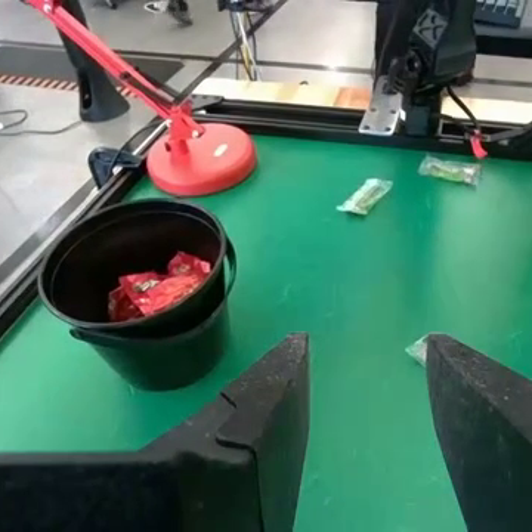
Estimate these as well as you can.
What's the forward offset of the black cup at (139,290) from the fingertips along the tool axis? 292 mm
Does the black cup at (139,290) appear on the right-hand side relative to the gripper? Nope
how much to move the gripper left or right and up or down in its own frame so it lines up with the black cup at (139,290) Left by 176 mm, then down by 104 mm
